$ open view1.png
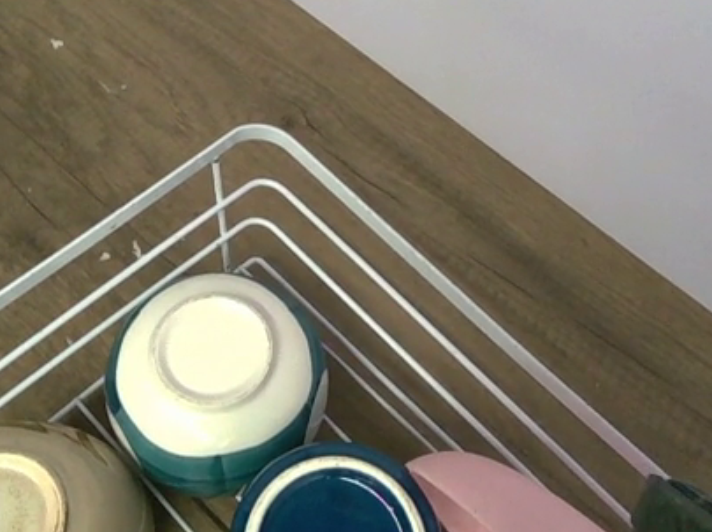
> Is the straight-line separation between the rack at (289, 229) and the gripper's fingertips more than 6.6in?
yep
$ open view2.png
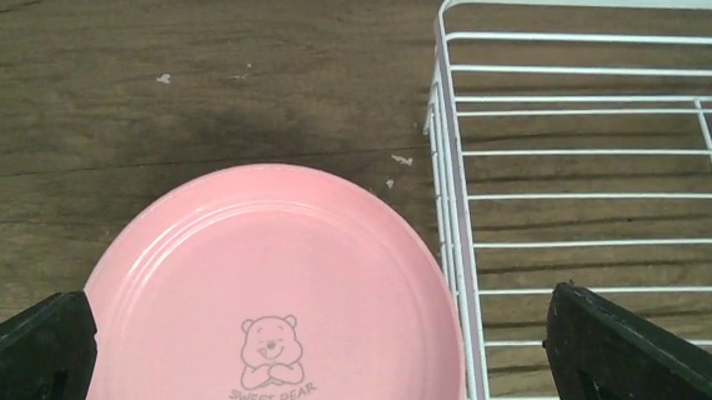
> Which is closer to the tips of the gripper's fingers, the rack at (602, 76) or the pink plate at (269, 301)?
pink plate
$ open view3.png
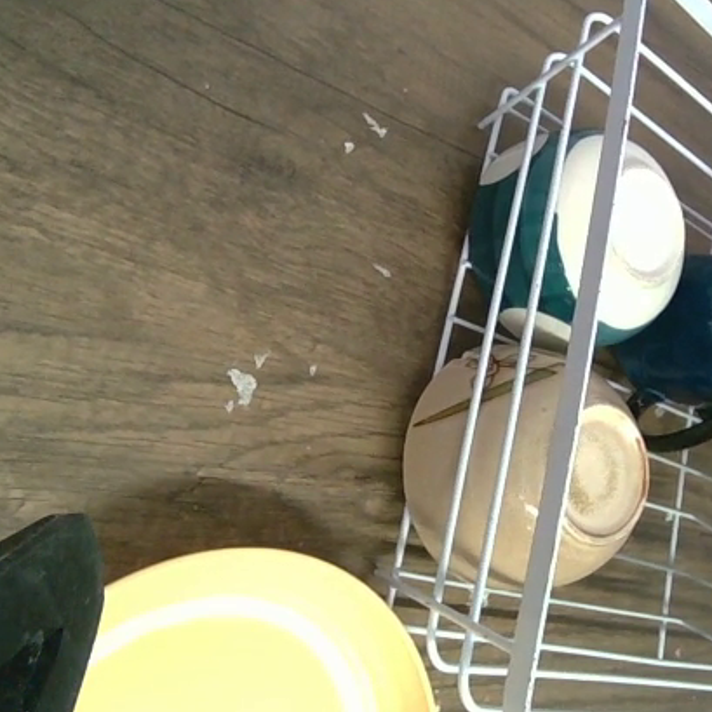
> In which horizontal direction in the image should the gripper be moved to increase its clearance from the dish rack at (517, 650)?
left
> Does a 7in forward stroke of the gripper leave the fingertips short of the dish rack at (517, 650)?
nope
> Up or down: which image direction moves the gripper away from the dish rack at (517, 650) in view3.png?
up
